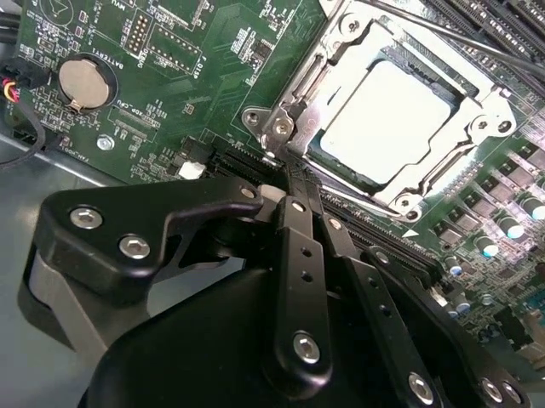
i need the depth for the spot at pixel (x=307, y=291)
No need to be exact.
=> It's roughly 0.08 meters from the lens.
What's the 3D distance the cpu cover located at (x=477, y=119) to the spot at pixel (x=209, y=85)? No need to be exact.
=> About 0.11 meters, straight-line.
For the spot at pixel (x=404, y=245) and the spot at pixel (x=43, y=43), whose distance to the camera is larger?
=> The spot at pixel (x=404, y=245) lies farther out.
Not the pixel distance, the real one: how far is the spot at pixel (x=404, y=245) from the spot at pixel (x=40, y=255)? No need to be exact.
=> My estimate is 0.16 meters.
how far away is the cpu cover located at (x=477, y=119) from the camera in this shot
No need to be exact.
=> Estimated at 0.14 meters.
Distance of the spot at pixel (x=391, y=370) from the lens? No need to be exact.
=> Estimated at 0.07 meters.
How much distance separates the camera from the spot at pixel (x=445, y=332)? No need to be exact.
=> Roughly 0.09 meters.
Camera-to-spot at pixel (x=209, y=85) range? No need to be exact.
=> The camera is 0.14 meters from the spot at pixel (x=209, y=85).
